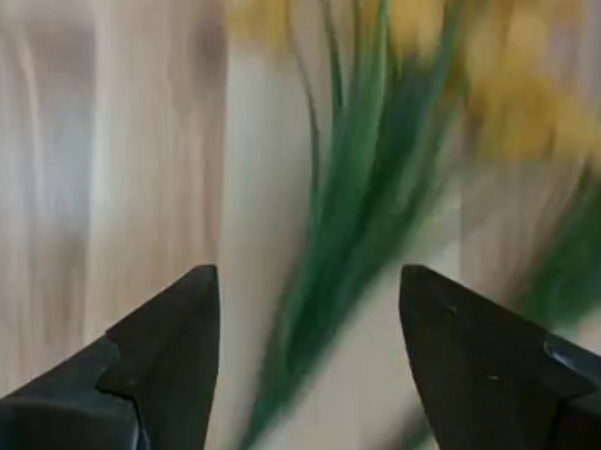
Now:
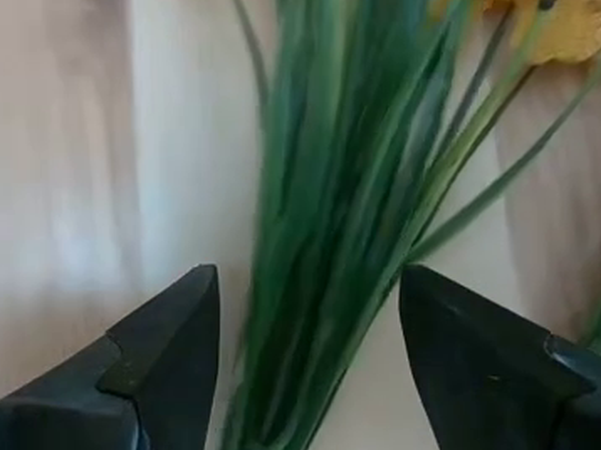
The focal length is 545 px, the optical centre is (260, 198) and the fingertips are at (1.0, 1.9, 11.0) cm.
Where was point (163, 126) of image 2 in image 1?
[243, 164]
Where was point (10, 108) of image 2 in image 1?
[140, 137]
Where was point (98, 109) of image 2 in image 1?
[199, 146]
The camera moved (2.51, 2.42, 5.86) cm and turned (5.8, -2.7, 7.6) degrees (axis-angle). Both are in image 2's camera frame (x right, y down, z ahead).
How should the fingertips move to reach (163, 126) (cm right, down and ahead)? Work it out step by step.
Match in image 1: (243, 164)
Lens distortion: small
Without the rotation = (243, 164) rotated by (-5.8, 2.7, -7.6) degrees = (268, 220)
Parallax in x = 268 - 163 = 105 px
Pixels from centre = 268 - 260 = 8 px
Depth = (focal length * move right - pixels from centre * move ahead) / parallax = (545 * 2.51 - 8 * 5.86) / 105 = (1367.95 - 46.88) / 105 = 1321.07 / 105 = 12.6 cm
Right of the camera = (x - centre x) * depth / focal length = (163 - 260) * 12.6 / 545 = -2.2 cm
Down from the camera = (y - centre y) * depth / focal length = (126 - 198) * 12.6 / 545 = -1.7 cm
From the fingertips = (right, down, depth) - fingertips = (-2.2, -1.7, 12.6) - (1.0, 1.9, 11.0) = (-3.2, -3.6, 1.6) cm
Between the fingers? no
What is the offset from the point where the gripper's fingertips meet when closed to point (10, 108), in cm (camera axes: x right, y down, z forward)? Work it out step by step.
Match in image 1: (140, 137)
Lens distortion: small
Without the rotation = (140, 137) rotated by (-5.8, 2.7, -7.6) degrees = (164, 207)
Parallax in x = 164 - 10 = 154 px
Pixels from centre = 164 - 260 = -96 px
Depth = (focal length * move right - pixels from centre * move ahead) / parallax = (545 * 2.51 - (-96) * 5.86) / 154 = (1367.95 - (-562.56)) / 154 = 1930.51 / 154 = 12.5 cm
Right of the camera = (x - centre x) * depth / focal length = (10 - 260) * 12.5 / 545 = -5.7 cm
Down from the camera = (y - centre y) * depth / focal length = (108 - 198) * 12.5 / 545 = -2.1 cm
From the fingertips = (right, down, depth) - fingertips = (-5.7, -2.1, 12.5) - (1.0, 1.9, 11.0) = (-6.7, -4.0, 1.5) cm
Between the fingers? no
